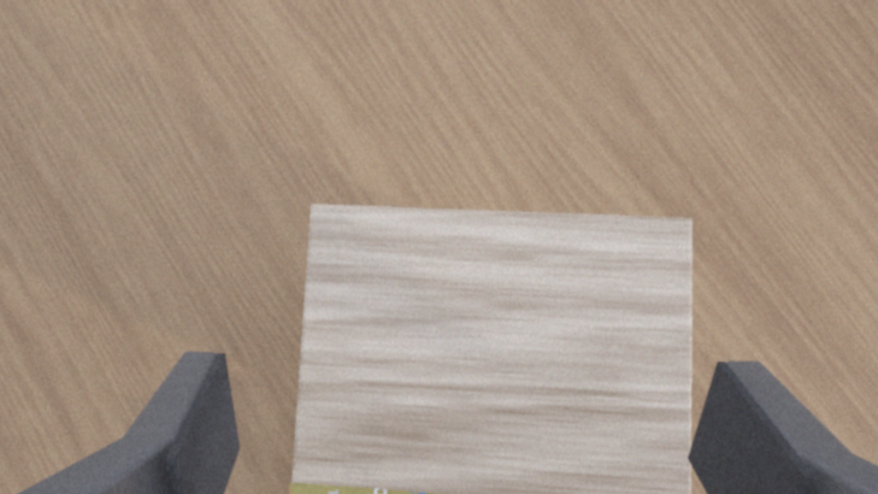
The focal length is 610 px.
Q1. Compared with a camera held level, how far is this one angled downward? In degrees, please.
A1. 80

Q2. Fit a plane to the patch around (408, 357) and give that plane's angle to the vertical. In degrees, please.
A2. 90

